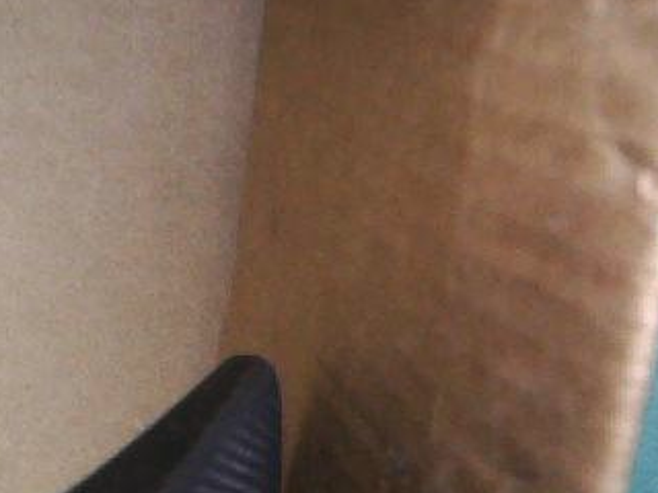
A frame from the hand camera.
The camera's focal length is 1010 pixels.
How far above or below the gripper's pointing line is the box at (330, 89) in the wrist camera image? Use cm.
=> up: 3
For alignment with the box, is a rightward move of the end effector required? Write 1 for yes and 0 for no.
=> 0
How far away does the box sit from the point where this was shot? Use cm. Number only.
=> 14
